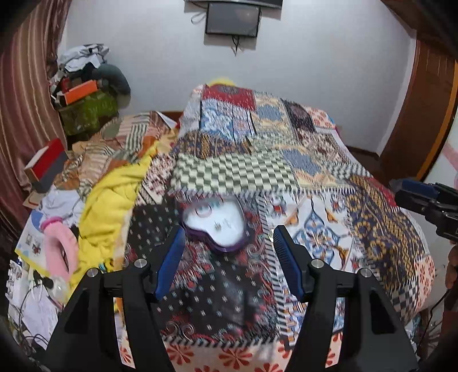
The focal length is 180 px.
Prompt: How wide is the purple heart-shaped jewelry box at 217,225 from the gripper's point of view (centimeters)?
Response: Roughly 8.9cm.

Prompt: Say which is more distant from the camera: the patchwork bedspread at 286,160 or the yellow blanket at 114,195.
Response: I'd go with the patchwork bedspread.

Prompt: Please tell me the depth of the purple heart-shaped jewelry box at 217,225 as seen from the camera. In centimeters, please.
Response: About 26.2cm.

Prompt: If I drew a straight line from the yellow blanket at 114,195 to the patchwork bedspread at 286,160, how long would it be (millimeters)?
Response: About 426mm.

